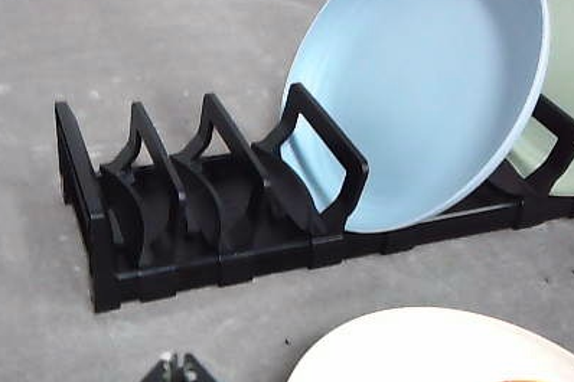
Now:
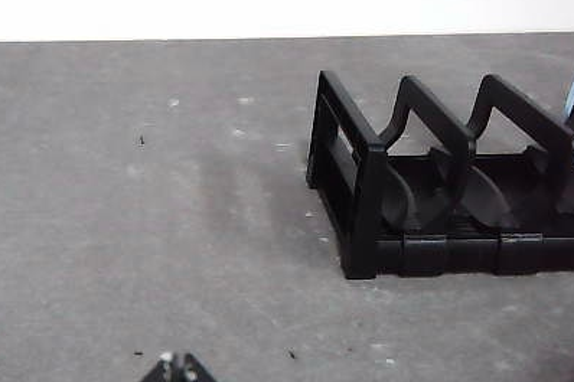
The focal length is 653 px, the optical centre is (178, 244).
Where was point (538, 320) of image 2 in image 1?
[249, 332]
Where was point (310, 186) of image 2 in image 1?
[65, 202]
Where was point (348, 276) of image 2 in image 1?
[96, 309]
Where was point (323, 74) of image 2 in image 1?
[57, 108]
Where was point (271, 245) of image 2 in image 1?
[27, 283]
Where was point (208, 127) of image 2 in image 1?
out of view
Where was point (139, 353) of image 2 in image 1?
out of view
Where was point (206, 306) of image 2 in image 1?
out of view
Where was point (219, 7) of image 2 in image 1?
out of view
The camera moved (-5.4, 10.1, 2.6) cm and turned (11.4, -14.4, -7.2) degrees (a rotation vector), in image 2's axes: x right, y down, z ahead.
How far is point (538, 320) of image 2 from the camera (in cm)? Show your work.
Match in image 1: (249, 332)
Lens distortion: small
With the camera's turn undone = (249, 332) rotated by (-11.4, 14.4, 7.2) degrees = (410, 501)
Disparity in y = 501 − 320 = 181 px
Pixels from centre = 501 − 244 = 257 px
Depth = (focal length × move down − pixels from centre × move ahead) ÷ disparity = (653 × 10.1 − 257 × 2.6) ÷ 181 = (6595.3 − 668.2) ÷ 181 = 5927.1 ÷ 181 = 32.7 cm
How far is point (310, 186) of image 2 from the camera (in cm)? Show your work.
Match in image 1: (65, 202)
Lens distortion: small
With the camera's turn undone = (65, 202) rotated by (-11.4, 14.4, 7.2) degrees = (228, 329)
Disparity in y = 329 − 186 = 143 px
Pixels from centre = 329 − 244 = 85 px
Depth = (focal length × move down − pixels from centre × move ahead) ÷ disparity = (653 × 10.1 − 85 × 2.6) ÷ 143 = (6595.3 − 221) ÷ 143 = 6374.3 ÷ 143 = 44.6 cm
